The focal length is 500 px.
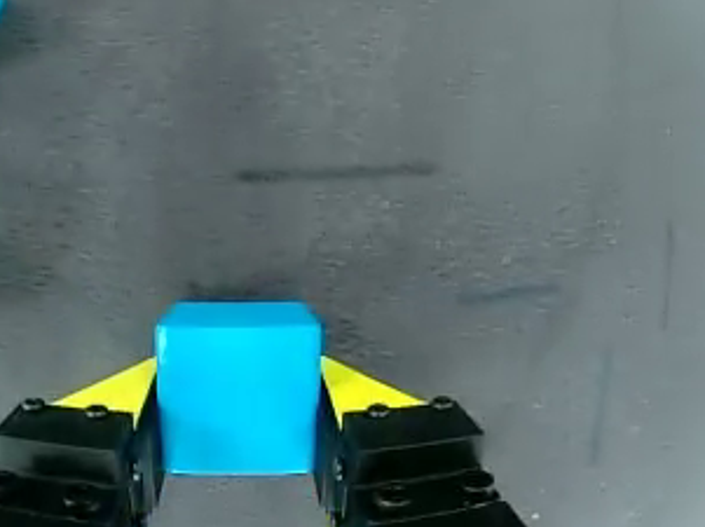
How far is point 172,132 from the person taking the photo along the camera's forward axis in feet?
0.361

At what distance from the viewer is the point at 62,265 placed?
106 mm

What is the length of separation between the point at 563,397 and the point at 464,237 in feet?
0.220

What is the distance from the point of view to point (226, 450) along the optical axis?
3.37 inches

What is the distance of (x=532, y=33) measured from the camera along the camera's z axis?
0.437 feet

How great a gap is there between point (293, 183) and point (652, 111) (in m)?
0.132

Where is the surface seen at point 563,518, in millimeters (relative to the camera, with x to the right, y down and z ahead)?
(84, 99, 159)

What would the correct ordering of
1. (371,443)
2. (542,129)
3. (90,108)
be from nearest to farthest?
(371,443) < (90,108) < (542,129)

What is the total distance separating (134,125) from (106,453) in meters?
0.079

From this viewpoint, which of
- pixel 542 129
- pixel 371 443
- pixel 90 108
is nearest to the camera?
pixel 371 443

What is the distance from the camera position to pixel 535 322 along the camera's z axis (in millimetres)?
142

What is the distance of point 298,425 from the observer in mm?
89

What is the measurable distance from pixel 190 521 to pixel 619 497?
16.3cm

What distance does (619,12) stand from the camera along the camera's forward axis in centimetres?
14.3

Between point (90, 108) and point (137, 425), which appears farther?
point (90, 108)

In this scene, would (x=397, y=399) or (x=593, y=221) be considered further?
(x=593, y=221)

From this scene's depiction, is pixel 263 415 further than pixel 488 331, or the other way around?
pixel 488 331

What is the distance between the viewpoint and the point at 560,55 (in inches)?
5.37

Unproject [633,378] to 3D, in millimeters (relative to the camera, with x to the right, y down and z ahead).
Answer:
(104, 45, 158)

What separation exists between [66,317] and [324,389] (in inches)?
2.65

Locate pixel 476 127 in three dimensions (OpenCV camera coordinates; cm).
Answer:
(3.5, -3.6, 13.0)

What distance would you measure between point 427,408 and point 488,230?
0.068 meters

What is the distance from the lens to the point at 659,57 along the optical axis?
0.490ft
